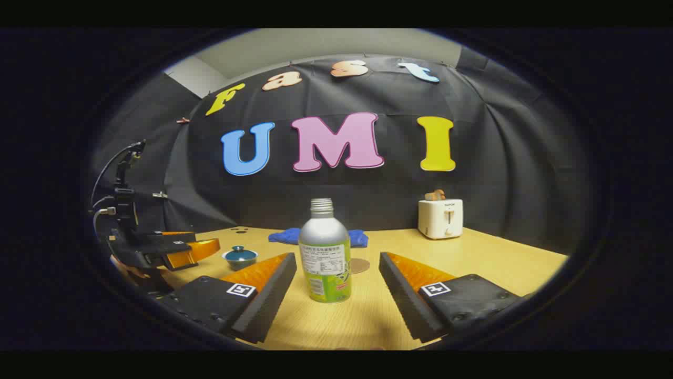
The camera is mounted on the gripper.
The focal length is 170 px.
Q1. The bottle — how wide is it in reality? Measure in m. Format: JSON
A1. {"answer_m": 0.057}

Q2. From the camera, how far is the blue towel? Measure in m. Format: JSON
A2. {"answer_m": 0.566}

